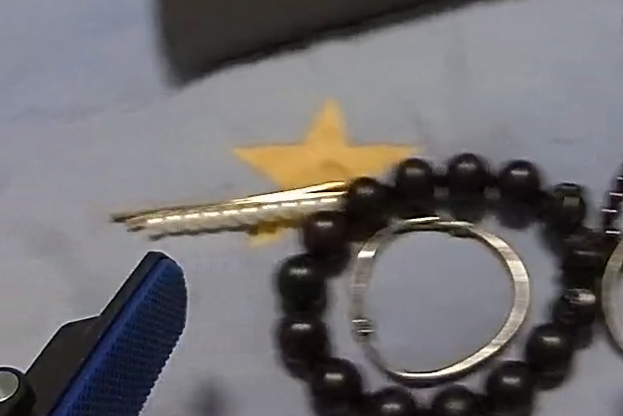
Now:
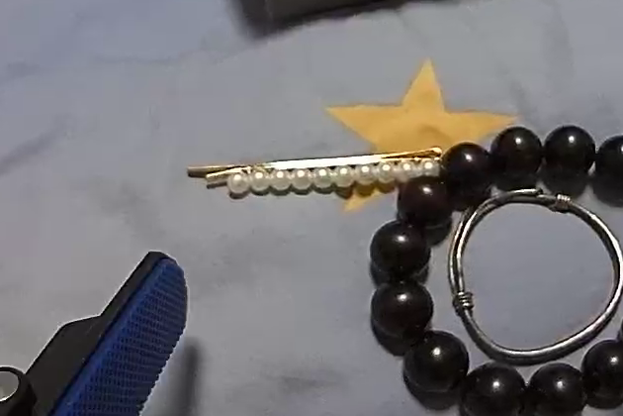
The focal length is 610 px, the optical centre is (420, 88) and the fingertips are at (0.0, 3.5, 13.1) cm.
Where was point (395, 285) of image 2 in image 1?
[295, 315]
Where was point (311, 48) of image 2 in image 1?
[222, 92]
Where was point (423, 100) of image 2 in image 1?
[326, 136]
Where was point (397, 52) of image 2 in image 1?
[305, 92]
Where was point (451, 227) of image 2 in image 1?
[350, 257]
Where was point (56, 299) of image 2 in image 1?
out of view
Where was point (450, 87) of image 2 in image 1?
[353, 122]
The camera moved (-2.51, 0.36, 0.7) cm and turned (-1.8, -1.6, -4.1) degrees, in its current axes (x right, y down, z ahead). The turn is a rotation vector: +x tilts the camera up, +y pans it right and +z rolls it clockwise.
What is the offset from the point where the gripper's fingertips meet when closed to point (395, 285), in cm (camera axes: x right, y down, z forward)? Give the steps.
Match in image 1: (295, 315)
Lens distortion: too large to triangulate
Estimated depth ≈ 13.5 cm
Right of the camera = (x − centre x) × depth / focal length = (395 − 420) × 13.5 / 610 = -0.6 cm
Down from the camera = (y − centre y) × depth / focal length = (285 − 88) × 13.5 / 610 = 4.4 cm
Offset = (right, down, depth) − fingertips = (-0.6, 4.4, 13.5) − (0.0, 3.5, 13.1) = (-0.6, 0.9, 0.4) cm
Would closing now pinch that exact spot? maybe
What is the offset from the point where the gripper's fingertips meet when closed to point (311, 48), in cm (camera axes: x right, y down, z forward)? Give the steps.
Match in image 1: (222, 92)
Lens distortion: too large to triangulate
Estimated depth ≈ 19.1 cm
Right of the camera = (x − centre x) × depth / focal length = (311 − 420) × 19.1 / 610 = -3.4 cm
Down from the camera = (y − centre y) × depth / focal length = (48 − 88) × 19.1 / 610 = -1.3 cm
Offset = (right, down, depth) − fingertips = (-3.4, -1.3, 19.1) − (0.0, 3.5, 13.1) = (-3.4, -4.8, 6.0) cm
Would closing now pinch that exact spot? no
